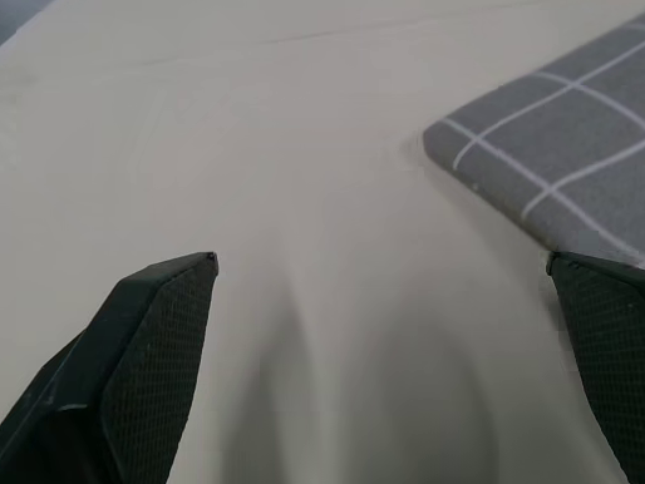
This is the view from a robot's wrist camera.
Comparing the surface at 392,454 and the surface at 451,134, the more distant object is the surface at 451,134.
The estimated depth of the surface at 508,203 from the camera is 14.4 cm.
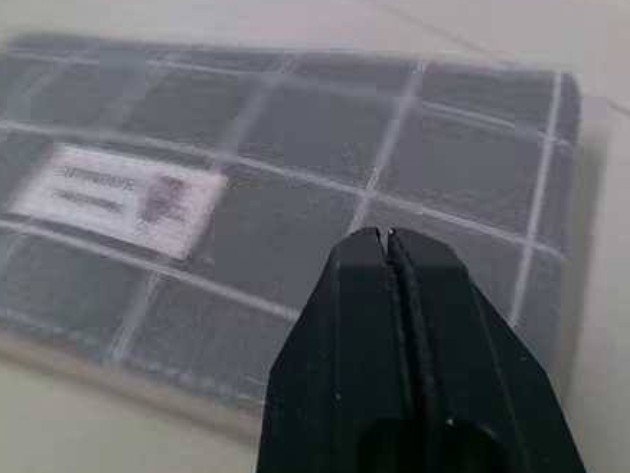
Comparing the surface at 121,196 and the surface at 28,117, the more distant object is the surface at 28,117.
The estimated depth of the surface at 234,330 from the camera is 13.0 cm.
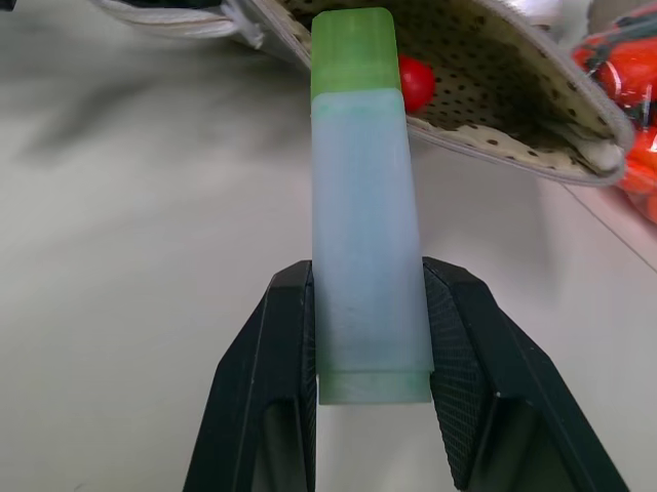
Comparing the surface at 332,73 and the surface at 280,318, the more distant object is the surface at 332,73.
The estimated depth of the surface at 228,371 from the camera is 6.3 cm.
